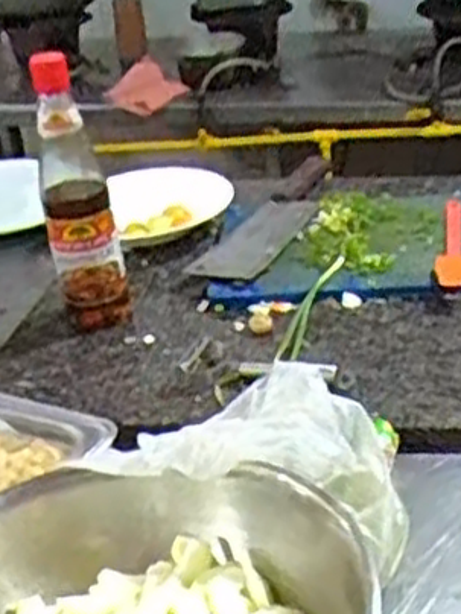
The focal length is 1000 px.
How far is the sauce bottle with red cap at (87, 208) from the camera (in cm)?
103.2
